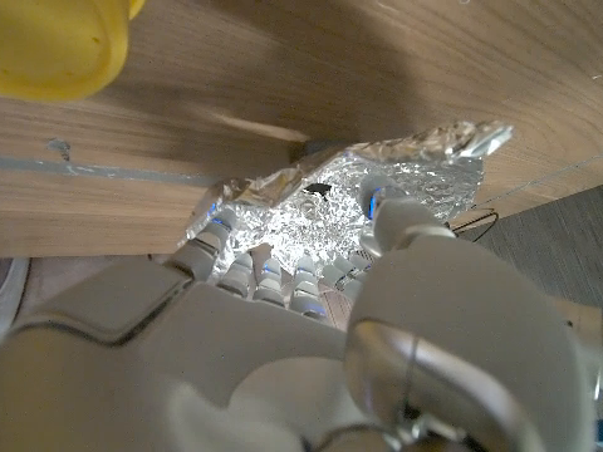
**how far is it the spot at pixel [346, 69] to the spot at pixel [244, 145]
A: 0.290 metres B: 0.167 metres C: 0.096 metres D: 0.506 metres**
C

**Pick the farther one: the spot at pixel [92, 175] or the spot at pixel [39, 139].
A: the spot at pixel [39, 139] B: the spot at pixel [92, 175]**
B

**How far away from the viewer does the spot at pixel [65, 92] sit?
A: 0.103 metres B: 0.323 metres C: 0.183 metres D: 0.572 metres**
A

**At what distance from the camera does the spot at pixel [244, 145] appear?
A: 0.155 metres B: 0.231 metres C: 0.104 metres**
B

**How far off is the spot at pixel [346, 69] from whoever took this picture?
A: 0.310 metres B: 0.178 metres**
B

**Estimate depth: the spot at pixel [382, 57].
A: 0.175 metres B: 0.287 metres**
A

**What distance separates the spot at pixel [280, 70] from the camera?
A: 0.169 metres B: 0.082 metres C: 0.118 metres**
A

